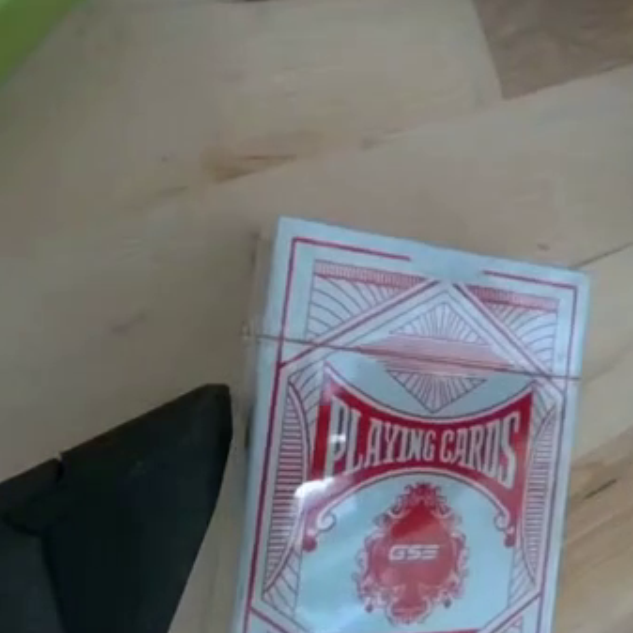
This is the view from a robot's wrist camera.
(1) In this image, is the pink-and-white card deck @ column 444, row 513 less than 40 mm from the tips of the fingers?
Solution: yes
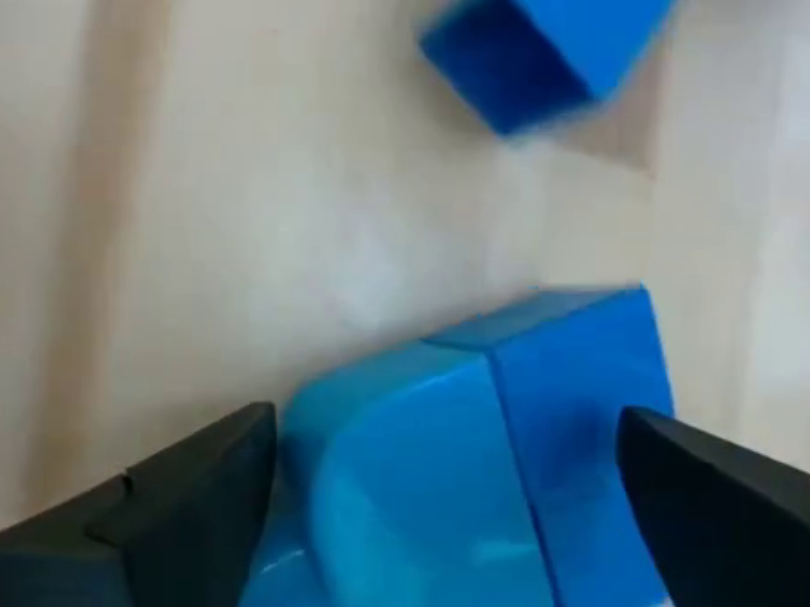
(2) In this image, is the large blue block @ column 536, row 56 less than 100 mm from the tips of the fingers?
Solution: yes
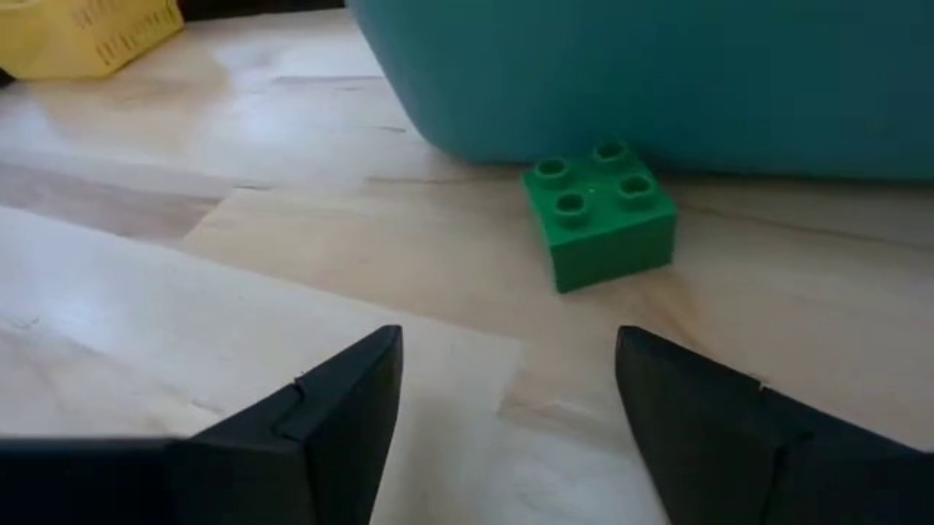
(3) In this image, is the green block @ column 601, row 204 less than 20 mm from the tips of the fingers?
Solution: no
